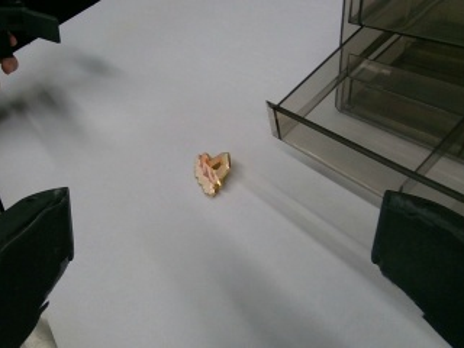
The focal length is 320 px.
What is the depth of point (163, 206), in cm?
23.4
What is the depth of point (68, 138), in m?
0.33
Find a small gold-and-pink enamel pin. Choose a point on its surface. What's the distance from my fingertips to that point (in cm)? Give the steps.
Where the fingertips would meet: pixel (214, 192), depth ≈ 11.2 cm
Small gold-and-pink enamel pin: pixel (212, 168), depth ≈ 23.2 cm
Ahead = object depth − fingertip depth = 23.2 − 11.2 = 12.0 cm
Right of the fingertips ≈ 0.8 cm
Down from the fingertips ≈ -1.0 cm
Straight-line distance = √(ahead² + right² + down²) = √(12.0² + 0.8² + (-1.0)²) = 12.1 cm
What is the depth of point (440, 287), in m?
0.07
